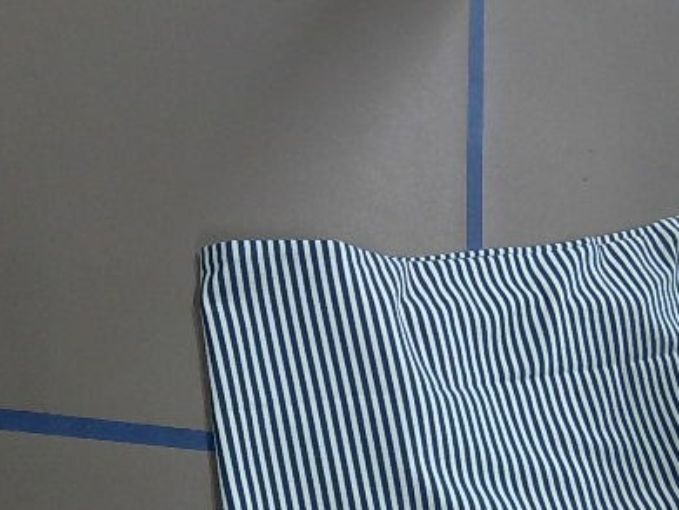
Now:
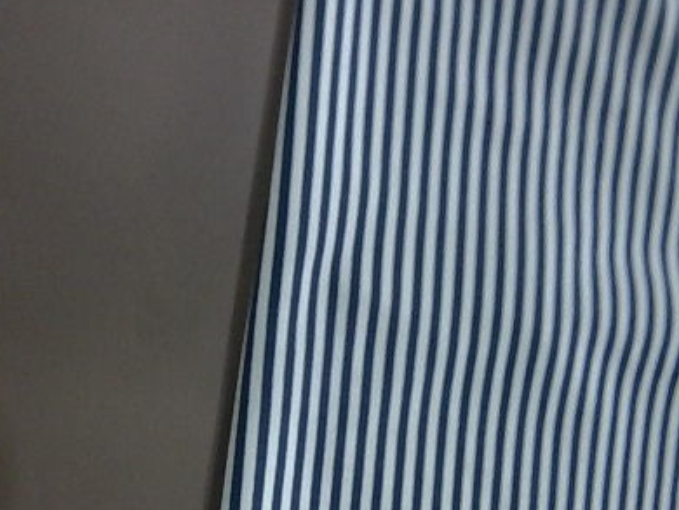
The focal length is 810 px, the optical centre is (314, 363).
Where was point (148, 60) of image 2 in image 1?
out of view
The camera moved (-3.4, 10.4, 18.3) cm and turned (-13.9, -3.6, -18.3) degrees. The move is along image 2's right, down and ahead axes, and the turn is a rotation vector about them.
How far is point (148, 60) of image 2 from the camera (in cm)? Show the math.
Same point in image 1: out of view, so can't triangulate
Estimated depth: about 21.1 cm
